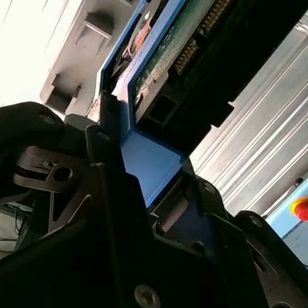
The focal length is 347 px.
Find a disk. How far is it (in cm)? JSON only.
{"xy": [184, 32], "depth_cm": 12.4}
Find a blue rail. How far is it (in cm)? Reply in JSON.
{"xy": [154, 163], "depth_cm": 12.9}
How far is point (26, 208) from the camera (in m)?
1.355
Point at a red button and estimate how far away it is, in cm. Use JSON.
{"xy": [304, 208], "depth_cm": 52.8}
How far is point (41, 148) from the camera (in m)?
0.103
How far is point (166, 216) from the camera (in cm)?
12.9
